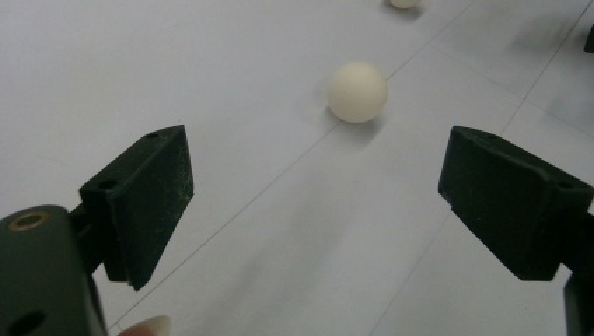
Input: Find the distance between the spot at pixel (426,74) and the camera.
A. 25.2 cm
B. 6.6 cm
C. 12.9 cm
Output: A
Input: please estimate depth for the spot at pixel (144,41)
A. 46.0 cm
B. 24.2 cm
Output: B
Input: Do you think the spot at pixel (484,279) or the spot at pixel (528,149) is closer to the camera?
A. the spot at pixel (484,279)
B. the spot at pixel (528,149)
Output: A
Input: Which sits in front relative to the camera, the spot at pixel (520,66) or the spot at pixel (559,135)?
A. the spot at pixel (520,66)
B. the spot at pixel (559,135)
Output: B
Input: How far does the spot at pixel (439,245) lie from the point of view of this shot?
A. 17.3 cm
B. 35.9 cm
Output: A
